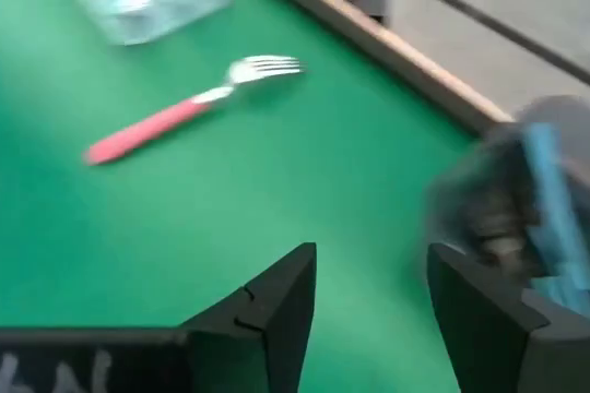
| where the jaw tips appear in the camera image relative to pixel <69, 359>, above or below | Above. |
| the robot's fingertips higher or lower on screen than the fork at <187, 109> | Lower. |
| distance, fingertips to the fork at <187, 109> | 24.7 cm. |
